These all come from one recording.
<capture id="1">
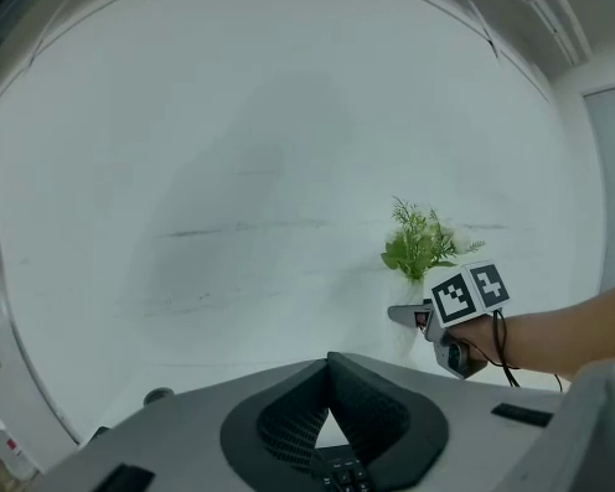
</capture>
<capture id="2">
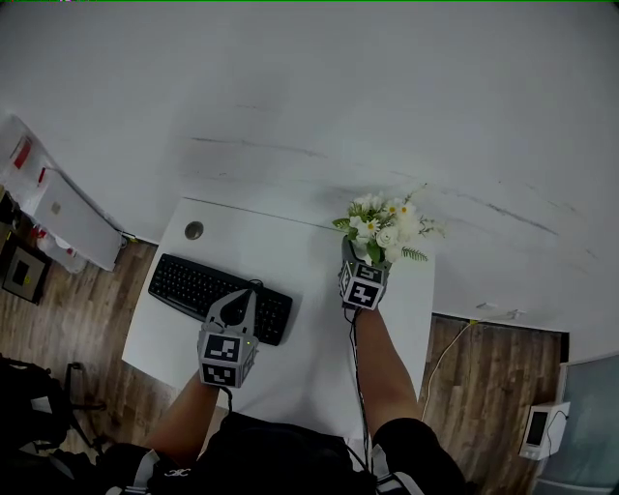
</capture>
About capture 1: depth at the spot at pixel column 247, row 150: 37.9cm
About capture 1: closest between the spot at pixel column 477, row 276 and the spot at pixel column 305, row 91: the spot at pixel column 477, row 276
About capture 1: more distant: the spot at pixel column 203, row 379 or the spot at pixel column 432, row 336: the spot at pixel column 203, row 379
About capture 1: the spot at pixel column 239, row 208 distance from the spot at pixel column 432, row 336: 41.7cm
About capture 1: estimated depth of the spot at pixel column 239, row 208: 38.3cm
